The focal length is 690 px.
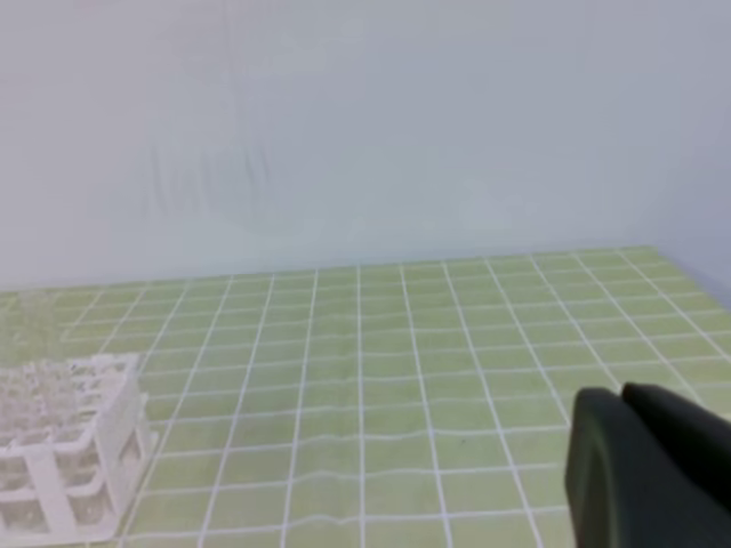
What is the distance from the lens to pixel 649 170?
29.76 inches

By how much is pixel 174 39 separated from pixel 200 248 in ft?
0.710

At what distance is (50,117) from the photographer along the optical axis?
0.711m

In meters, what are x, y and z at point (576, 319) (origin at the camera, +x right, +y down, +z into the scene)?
(0.200, 0.023, 0.626)

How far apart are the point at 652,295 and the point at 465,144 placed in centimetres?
24.0

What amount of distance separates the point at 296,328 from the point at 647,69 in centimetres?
44.2

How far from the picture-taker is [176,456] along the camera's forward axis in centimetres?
47.3

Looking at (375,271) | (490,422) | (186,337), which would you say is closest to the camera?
(490,422)

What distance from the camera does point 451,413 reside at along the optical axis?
49.7cm

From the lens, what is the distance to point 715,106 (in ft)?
2.394

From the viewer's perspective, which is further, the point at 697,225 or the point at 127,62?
the point at 697,225

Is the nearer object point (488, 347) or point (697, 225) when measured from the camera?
point (488, 347)

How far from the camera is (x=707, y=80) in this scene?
0.719 metres

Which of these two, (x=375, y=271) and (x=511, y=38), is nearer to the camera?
(x=511, y=38)

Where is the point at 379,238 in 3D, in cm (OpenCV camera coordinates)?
(2.9, -6.3, 77.5)

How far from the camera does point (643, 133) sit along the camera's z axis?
29.06 inches

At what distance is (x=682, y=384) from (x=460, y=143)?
34.0 cm

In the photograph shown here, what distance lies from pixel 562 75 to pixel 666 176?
0.165 metres

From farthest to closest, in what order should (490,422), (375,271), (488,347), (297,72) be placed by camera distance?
1. (375,271)
2. (297,72)
3. (488,347)
4. (490,422)

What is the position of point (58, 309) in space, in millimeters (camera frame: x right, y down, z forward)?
(-306, 17, 726)

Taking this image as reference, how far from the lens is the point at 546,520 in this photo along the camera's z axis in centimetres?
39.1

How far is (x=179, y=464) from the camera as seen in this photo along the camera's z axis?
464mm

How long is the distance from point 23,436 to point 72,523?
0.057 meters
